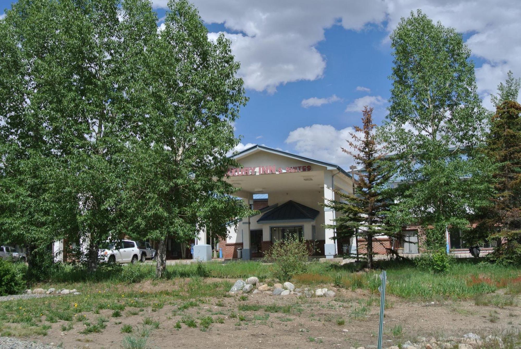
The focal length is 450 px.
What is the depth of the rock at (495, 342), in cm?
732.0
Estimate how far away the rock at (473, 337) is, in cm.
766.4
